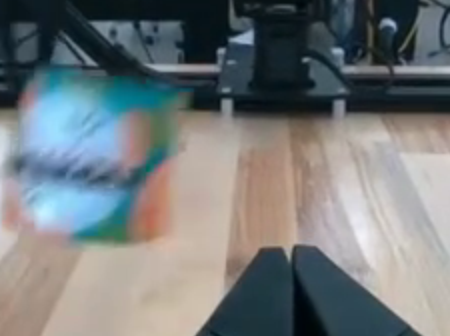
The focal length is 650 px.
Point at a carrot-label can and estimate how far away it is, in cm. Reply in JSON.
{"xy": [97, 145], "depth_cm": 23.1}
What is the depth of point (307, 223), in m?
0.420
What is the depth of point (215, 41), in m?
1.050
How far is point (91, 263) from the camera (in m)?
0.378
